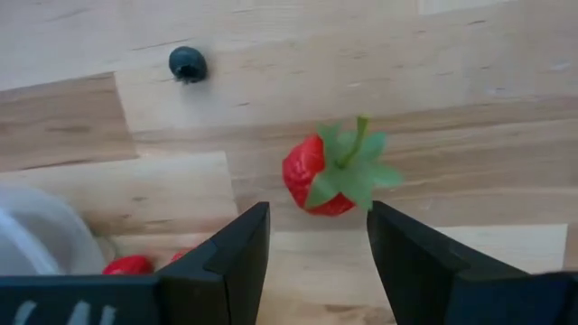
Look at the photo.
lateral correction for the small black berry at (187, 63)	left
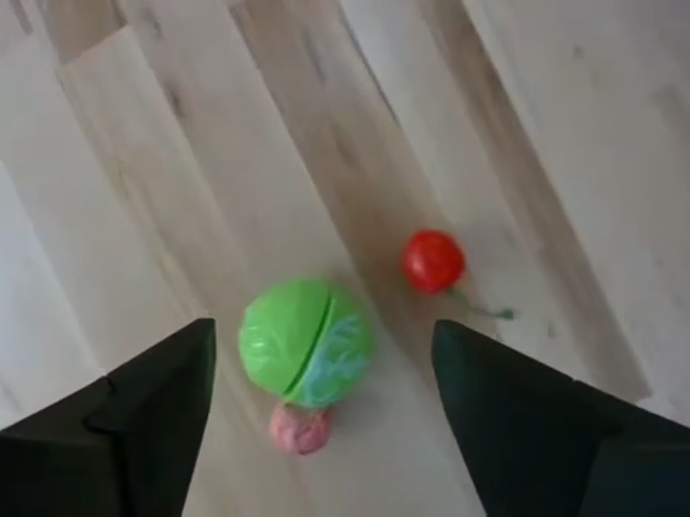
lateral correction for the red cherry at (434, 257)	right
